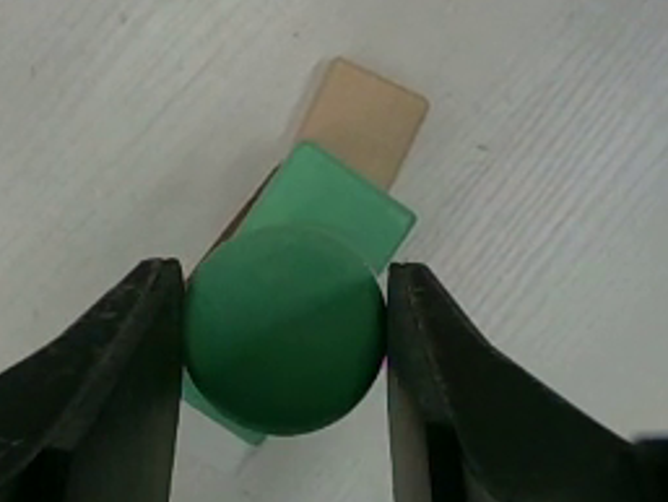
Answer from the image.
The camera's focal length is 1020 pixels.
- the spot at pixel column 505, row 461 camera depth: 7.7 cm
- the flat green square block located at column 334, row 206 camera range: 21.1 cm
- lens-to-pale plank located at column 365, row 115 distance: 29.1 cm
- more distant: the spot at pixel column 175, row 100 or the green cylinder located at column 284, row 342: The spot at pixel column 175, row 100
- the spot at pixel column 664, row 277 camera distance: 31.1 cm
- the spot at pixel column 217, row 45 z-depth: 29.6 cm
